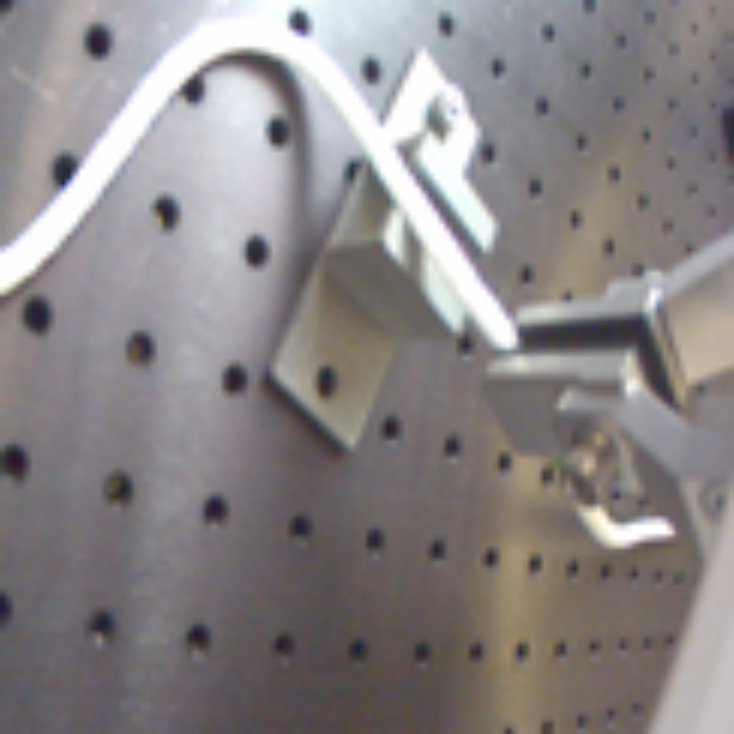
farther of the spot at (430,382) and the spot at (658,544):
The spot at (658,544).
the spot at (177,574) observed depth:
15 cm.
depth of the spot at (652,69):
27 cm.
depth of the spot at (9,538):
12 cm.
